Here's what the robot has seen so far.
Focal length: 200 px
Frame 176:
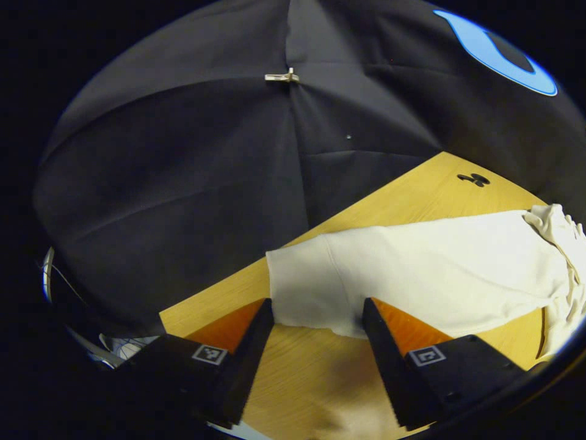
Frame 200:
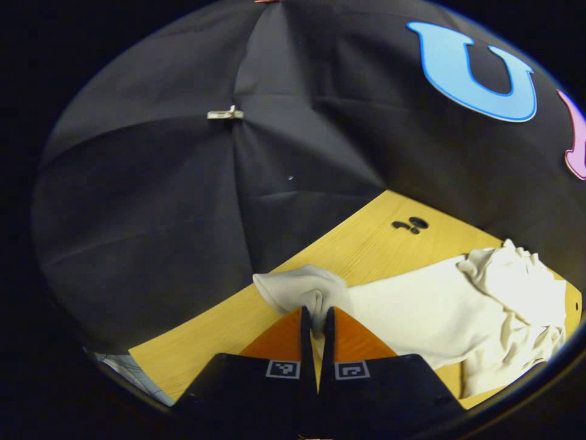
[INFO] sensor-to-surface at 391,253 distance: 316 mm.
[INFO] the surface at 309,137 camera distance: 522 mm.
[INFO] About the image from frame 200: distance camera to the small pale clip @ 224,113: 444 mm.
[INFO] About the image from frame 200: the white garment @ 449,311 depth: 179 mm.
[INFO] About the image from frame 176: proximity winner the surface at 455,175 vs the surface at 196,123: The surface at 455,175.
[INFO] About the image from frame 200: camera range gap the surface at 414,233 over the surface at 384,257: 61 mm.
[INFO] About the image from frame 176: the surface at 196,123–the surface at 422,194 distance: 521 mm.
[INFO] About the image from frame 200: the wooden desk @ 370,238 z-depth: 355 mm.
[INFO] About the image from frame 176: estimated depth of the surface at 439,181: 300 mm.
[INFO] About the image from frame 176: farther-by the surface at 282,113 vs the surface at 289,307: 333 mm.
